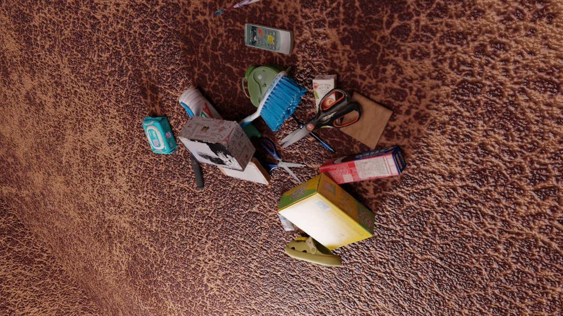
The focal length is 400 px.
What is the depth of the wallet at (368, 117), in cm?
95.2
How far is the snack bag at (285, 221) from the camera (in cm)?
123.9
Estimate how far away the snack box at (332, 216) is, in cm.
106.1
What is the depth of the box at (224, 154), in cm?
114.8
